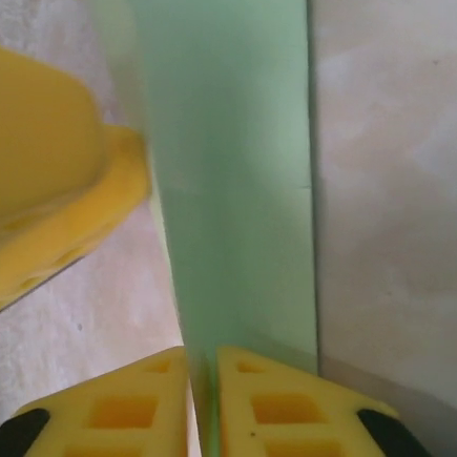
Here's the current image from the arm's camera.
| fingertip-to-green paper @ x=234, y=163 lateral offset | Right: 0.7 cm. |
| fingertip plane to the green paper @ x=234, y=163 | 2.1 cm. |
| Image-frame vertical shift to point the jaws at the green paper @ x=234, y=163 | Up. |
